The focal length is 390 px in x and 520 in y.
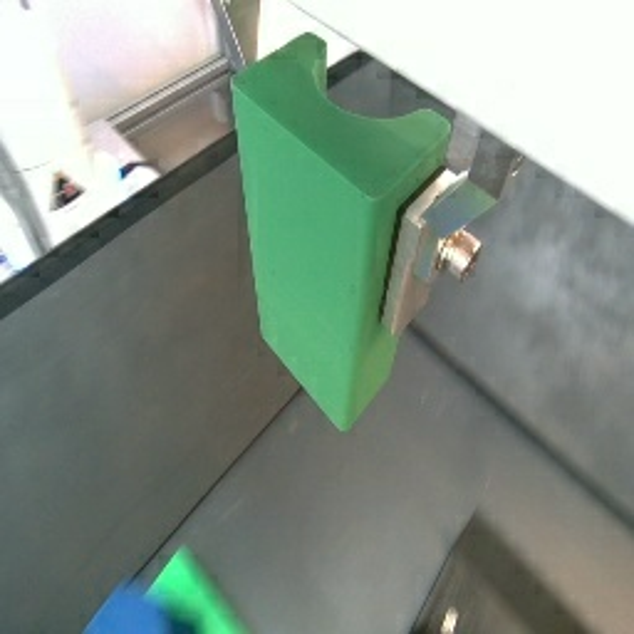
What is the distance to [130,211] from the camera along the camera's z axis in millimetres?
368

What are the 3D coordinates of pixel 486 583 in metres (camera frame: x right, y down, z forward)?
(0.168, 0.188, 0.365)

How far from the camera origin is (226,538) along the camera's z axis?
1.272 ft

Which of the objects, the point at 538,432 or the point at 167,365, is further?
the point at 538,432

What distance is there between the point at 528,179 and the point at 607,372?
181 mm

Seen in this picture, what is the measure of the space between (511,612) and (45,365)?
445 mm

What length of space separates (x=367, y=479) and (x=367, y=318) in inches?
12.56

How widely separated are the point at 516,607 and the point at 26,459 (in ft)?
1.44

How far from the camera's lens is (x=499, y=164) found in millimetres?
92

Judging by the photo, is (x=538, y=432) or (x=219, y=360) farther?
(x=538, y=432)

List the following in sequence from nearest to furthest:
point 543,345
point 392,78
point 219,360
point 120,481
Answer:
point 120,481 → point 219,360 → point 543,345 → point 392,78

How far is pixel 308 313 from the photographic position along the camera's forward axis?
151mm

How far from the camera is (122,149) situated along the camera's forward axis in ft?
2.17

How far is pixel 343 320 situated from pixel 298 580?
303 mm

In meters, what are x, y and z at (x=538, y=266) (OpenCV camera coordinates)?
(0.262, -0.046, 0.440)

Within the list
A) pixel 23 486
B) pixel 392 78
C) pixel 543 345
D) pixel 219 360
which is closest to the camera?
pixel 23 486

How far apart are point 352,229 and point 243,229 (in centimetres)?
32.4

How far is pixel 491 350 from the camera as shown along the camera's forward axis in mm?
461

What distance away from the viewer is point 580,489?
0.42m

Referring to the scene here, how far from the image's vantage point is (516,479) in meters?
0.42

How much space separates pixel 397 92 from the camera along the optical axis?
1.723 feet

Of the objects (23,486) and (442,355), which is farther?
(442,355)

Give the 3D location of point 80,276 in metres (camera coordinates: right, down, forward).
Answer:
(-0.199, -0.028, 0.335)
